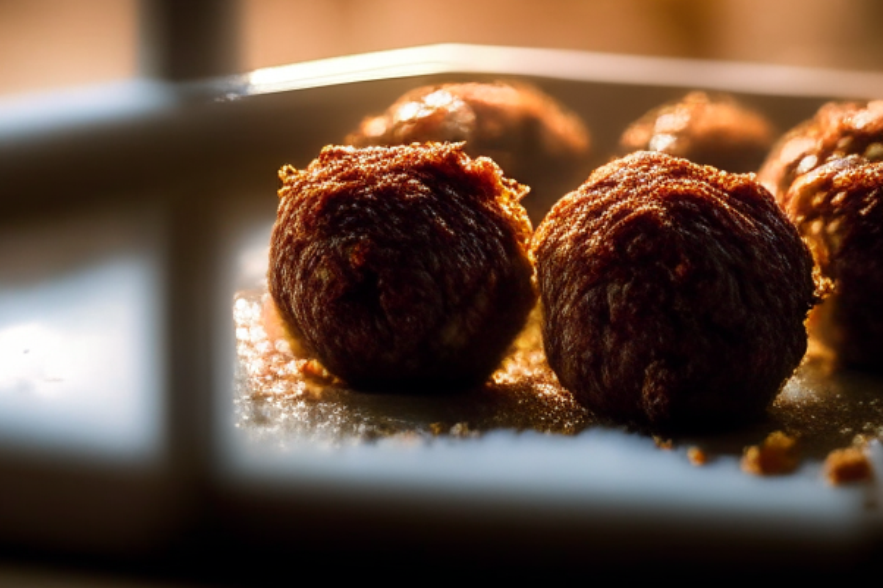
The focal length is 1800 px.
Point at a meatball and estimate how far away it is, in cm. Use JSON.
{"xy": [671, 294], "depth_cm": 24.8}
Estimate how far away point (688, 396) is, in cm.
24.4
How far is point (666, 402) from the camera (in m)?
0.243
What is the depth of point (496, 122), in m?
0.325
